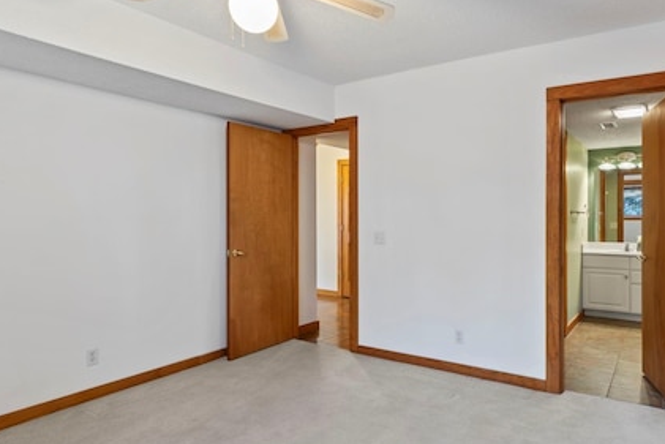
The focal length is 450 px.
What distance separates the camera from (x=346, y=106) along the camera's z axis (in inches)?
159

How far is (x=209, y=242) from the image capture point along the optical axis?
398cm

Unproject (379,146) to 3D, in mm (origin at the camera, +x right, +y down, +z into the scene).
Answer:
(427, -652, 3799)

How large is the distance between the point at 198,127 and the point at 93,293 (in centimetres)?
148

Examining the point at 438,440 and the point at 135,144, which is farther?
the point at 135,144

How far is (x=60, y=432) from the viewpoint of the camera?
9.10ft

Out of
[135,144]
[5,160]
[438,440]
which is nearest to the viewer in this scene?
[438,440]

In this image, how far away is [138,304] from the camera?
353cm

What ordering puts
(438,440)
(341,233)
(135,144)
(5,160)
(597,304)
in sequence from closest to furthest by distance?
(438,440) → (5,160) → (135,144) → (597,304) → (341,233)

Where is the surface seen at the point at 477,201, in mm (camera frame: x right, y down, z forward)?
(1106, -156, 3230)

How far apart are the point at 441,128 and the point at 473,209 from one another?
0.69 metres

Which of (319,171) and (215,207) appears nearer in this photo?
(215,207)

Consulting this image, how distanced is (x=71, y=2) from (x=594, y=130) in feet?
15.7

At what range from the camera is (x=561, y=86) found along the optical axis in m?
2.84

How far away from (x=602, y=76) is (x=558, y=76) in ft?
0.92

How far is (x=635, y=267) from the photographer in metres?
4.60

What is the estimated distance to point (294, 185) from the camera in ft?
15.0

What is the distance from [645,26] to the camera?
252 centimetres

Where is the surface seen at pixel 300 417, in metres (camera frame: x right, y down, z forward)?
(-0.17, 1.18, 2.75)

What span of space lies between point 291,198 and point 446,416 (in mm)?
2605

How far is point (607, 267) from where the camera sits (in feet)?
15.7

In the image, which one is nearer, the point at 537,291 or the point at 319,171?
the point at 537,291

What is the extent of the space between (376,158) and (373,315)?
1.36 meters
